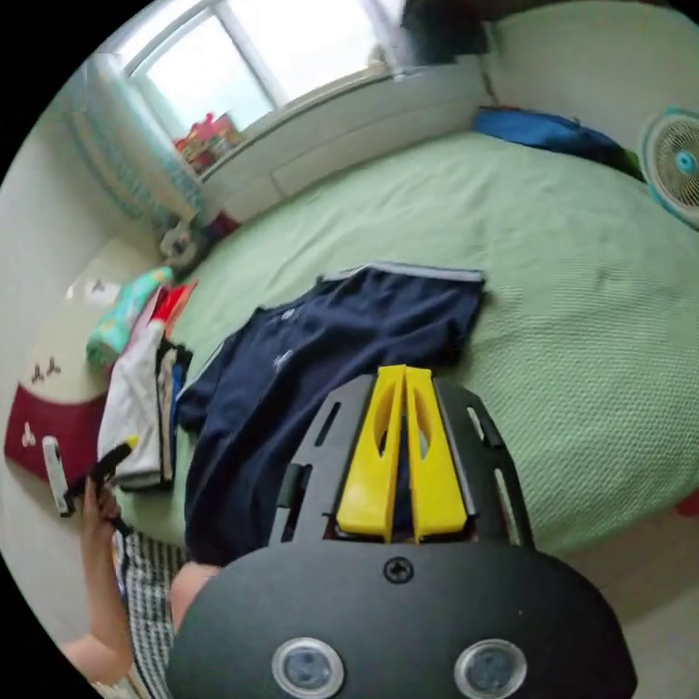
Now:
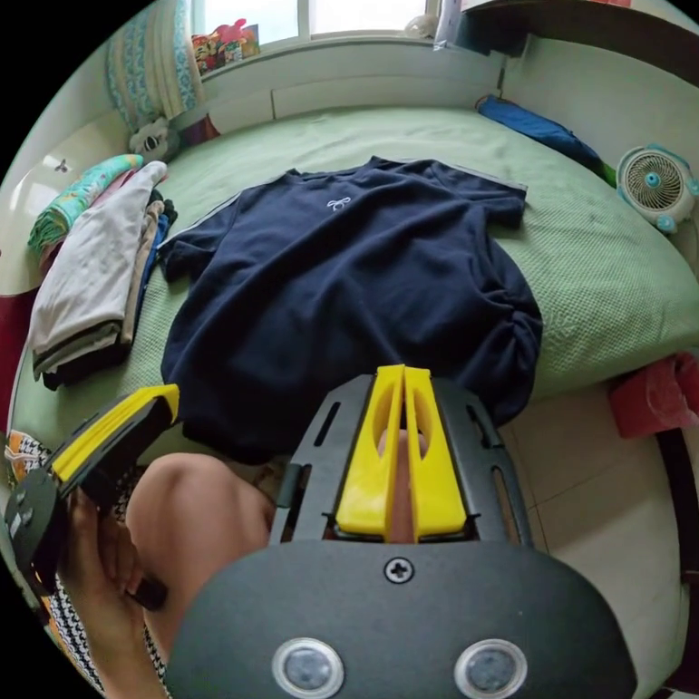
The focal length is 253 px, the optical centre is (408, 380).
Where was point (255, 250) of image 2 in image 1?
[229, 417]
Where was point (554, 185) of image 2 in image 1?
[548, 228]
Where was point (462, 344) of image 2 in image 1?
hidden
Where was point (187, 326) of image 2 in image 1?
[195, 486]
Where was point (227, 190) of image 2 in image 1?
[222, 328]
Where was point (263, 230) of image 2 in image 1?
[236, 391]
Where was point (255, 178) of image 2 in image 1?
[241, 311]
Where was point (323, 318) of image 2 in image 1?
[254, 512]
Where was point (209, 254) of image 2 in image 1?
[203, 418]
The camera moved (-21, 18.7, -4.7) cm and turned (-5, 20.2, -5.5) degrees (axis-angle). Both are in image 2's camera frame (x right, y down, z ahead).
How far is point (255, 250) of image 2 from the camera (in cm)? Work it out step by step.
Match in image 1: (229, 417)
Lens distortion: too large to triangulate
Depth by eye ≈ 29.4 cm
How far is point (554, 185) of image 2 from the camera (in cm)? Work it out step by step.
Match in image 1: (548, 228)
Lens distortion: too large to triangulate
Depth by eye ≈ 42.6 cm
